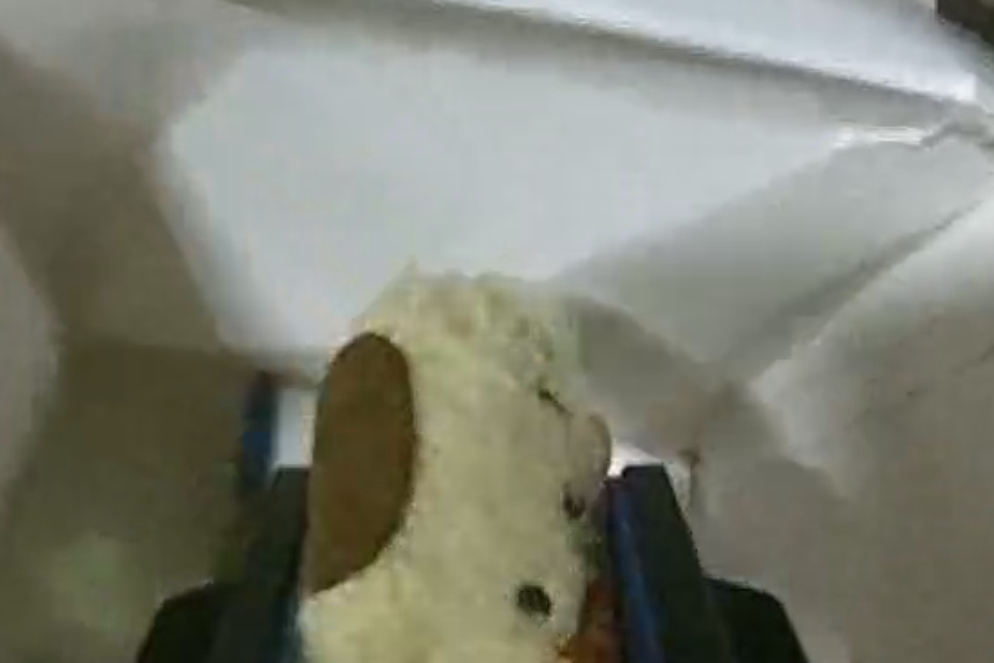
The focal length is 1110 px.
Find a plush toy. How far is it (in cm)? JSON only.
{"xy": [458, 450], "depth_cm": 10.9}
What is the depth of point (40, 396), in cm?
20.6
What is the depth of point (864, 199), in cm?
14.1
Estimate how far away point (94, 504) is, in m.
0.212
